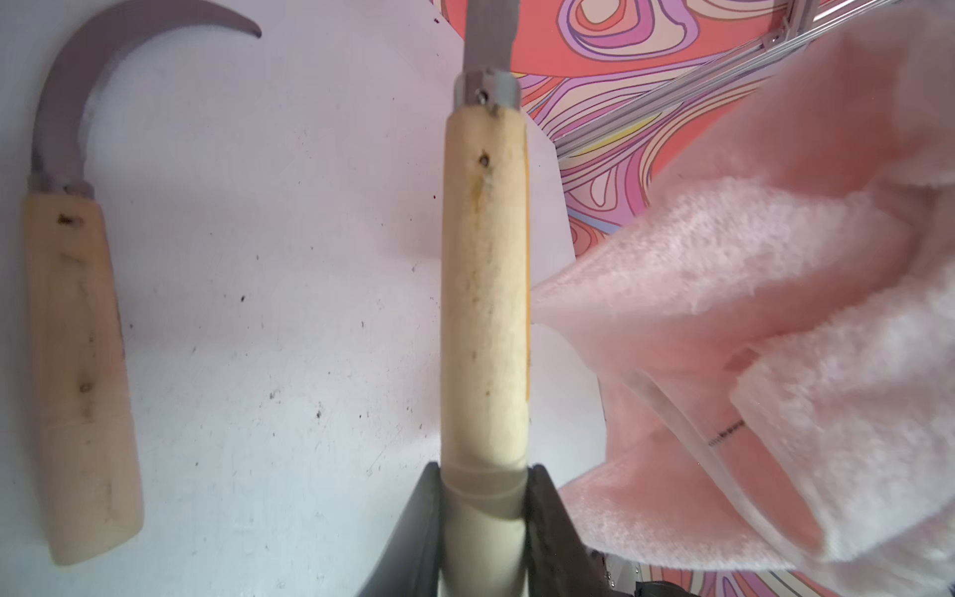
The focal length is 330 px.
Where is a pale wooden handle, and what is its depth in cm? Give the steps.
Location: (485, 345)
Endpoints: (441, 351), (528, 351)
Span in the image = 528 − 441 = 87 px
Physical span ≈ 2.2 cm
Depth = focal length × physical span ÷ span in the image = 330 × 2.2 ÷ 87 = 8.3 cm
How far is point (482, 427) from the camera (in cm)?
8.0
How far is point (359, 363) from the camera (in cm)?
24.3
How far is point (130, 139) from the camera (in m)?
0.164
